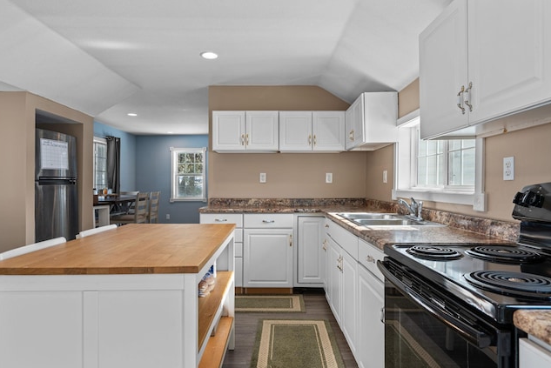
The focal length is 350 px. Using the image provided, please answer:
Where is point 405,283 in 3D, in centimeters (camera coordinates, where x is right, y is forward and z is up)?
(46, 122, -35)

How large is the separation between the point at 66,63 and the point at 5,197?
1.46m

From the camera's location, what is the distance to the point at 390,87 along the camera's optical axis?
305 centimetres

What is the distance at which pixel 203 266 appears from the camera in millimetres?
1297

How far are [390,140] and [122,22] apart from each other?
2348 millimetres

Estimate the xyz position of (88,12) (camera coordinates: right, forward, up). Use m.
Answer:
(-1.33, 2.46, 1.21)

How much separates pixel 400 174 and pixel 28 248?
270 cm

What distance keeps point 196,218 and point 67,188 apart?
475cm

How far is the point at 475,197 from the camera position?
1864 millimetres

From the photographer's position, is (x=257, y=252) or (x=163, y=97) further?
(x=163, y=97)

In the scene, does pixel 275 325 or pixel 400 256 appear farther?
pixel 275 325

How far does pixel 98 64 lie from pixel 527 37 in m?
3.64

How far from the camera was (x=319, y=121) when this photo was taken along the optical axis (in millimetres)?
3796

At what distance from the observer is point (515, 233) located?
1539 mm

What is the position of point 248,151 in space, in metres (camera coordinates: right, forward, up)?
(-0.30, 3.86, 0.36)

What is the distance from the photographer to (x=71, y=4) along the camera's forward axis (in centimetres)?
236

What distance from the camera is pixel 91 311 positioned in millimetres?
1220

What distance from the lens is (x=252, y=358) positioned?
2.25 meters

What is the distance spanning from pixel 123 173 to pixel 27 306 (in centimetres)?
751

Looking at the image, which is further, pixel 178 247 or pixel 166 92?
pixel 166 92

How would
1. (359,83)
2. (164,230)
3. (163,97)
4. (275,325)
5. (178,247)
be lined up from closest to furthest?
(178,247) < (164,230) < (275,325) < (359,83) < (163,97)

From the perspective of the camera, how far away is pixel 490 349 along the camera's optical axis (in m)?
0.77

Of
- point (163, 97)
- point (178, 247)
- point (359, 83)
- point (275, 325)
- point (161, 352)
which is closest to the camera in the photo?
point (161, 352)
